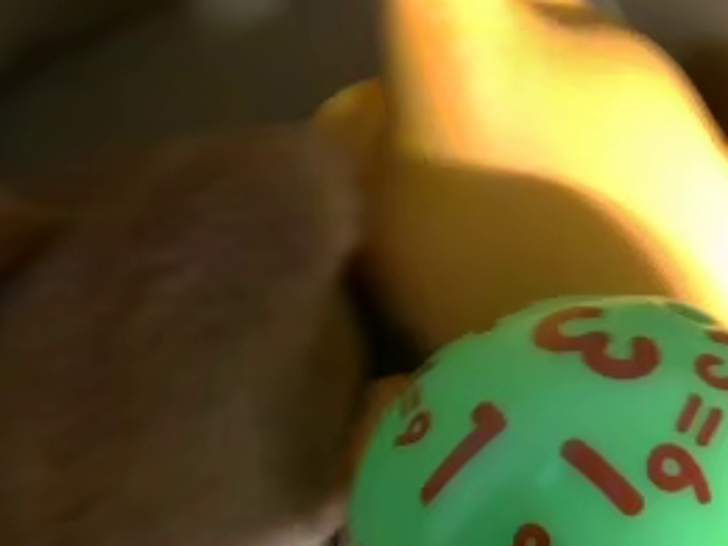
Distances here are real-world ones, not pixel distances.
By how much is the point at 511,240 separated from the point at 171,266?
0.050 meters

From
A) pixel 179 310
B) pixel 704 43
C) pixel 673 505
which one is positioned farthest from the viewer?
pixel 704 43

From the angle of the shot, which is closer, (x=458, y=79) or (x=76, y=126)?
(x=458, y=79)

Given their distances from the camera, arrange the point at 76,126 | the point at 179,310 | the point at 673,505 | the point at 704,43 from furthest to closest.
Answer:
1. the point at 76,126
2. the point at 704,43
3. the point at 179,310
4. the point at 673,505

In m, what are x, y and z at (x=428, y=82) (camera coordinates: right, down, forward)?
(0.010, -0.028, 0.132)

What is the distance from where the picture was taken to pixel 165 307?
0.384ft

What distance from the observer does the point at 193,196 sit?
0.120m

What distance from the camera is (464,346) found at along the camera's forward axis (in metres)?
0.101

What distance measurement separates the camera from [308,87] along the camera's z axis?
7.81 inches

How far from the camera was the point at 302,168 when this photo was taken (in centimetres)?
12.4

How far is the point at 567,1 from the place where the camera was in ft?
0.504

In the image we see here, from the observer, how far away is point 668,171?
0.135 meters

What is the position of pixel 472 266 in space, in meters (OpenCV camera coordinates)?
(0.017, -0.001, 0.138)

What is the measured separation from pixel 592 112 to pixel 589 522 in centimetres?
7.1

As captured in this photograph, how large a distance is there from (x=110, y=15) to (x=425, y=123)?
8.9 cm

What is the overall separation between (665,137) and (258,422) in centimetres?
7.4

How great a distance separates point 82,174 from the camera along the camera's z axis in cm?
12.6

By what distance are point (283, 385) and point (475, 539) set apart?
0.142 feet

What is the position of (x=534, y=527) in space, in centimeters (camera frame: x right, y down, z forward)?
(1.6, 2.5, 8.5)

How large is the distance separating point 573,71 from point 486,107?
0.015m

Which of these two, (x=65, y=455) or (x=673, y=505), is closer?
(x=673, y=505)

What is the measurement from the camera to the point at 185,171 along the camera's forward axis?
0.122 meters

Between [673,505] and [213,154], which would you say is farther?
[213,154]
